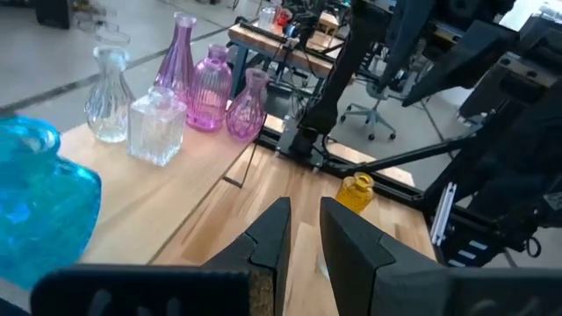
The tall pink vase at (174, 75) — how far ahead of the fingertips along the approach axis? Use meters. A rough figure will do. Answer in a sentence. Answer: Along the tool axis, the tall pink vase at (174, 75) sits beyond the tool tip by 0.36 m.
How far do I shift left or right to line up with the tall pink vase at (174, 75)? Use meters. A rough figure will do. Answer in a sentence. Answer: For the fingers to line up with the tall pink vase at (174, 75), the hand should shift 0.18 m to the left.
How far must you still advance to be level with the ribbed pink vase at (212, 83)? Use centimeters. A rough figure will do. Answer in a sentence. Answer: Only counting the approach direction, the ribbed pink vase at (212, 83) is forward of the fingertip plane by 34 cm.
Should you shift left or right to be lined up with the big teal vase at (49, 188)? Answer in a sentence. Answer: With respect to the fingers, the big teal vase at (49, 188) is located on the left.
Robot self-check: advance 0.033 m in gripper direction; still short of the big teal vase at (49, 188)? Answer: Yep.
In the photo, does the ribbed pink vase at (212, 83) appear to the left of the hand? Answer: Yep.
